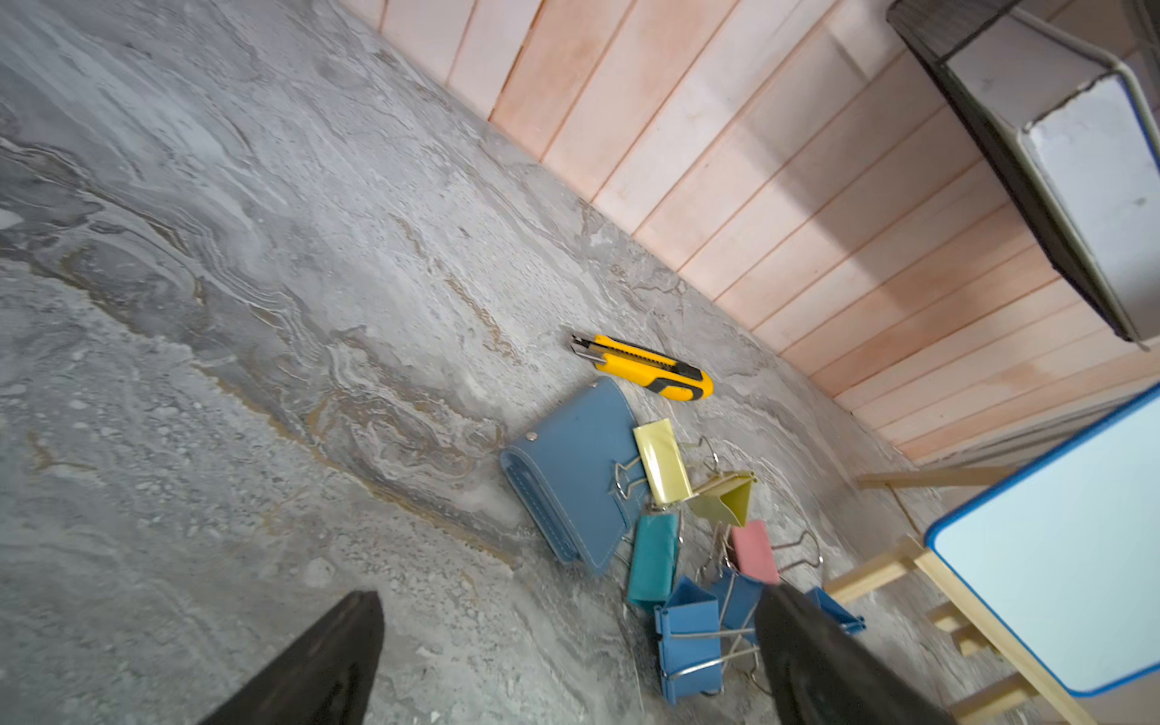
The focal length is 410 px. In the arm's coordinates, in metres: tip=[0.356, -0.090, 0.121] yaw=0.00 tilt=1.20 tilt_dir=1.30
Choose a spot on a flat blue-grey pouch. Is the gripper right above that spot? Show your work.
Flat blue-grey pouch: at (571, 476)
Where the gripper would land: (420, 643)
Error right in the picture ≈ 0.059 m
Error up in the picture ≈ 0.074 m
Picture right, in the arm's axes = (cos(yaw), sin(yaw)) = (cos(0.00), sin(0.00)) = (1.000, 0.000)
Picture up, in the arm's axes = (-sin(yaw), cos(yaw)) = (0.000, 1.000)
Move = error right × picture right + error up × picture up = 0.059 × (1.000, 0.000) + 0.074 × (0.000, 1.000) = (0.059, 0.074) m
Goal = tip + move = (0.356, -0.090) + (0.059, 0.074) = (0.415, -0.016) m
Distance to move = √(0.059² + 0.074²) = 0.095 m
Lined up (within 0.02 m)? 0.095 ≥ 0.02, so no
